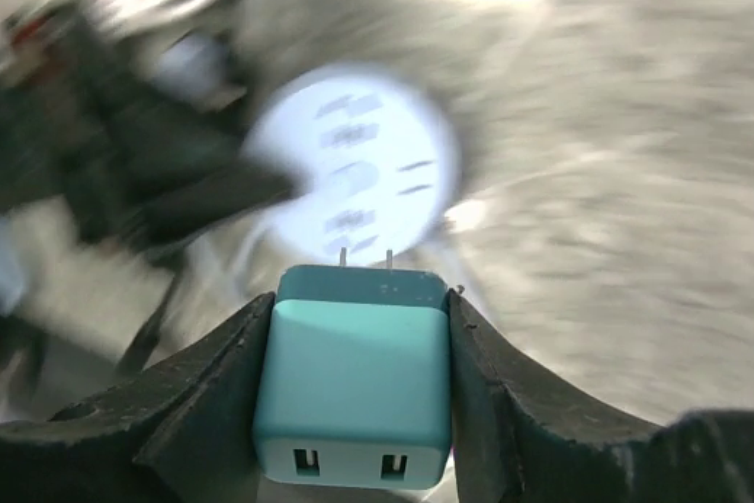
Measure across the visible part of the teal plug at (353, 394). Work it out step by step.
True span ≈ 4.7 cm
Edges: (348, 485), (362, 269)
Span in pixels = √((362 − 348)² + (485 − 269)²) = 216 px
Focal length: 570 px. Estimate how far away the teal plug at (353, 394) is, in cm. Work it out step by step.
Depth = focal length × true span ÷ span in pixels = 570 × 4.7 ÷ 216 = 12.4 cm
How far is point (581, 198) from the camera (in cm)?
28.7
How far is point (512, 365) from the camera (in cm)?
9.6
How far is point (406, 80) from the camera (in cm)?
30.8
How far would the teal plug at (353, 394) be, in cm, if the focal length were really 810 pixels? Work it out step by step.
Depth = focal length × true span ÷ span in pixels = 810 × 4.7 ÷ 216 = 17.6 cm
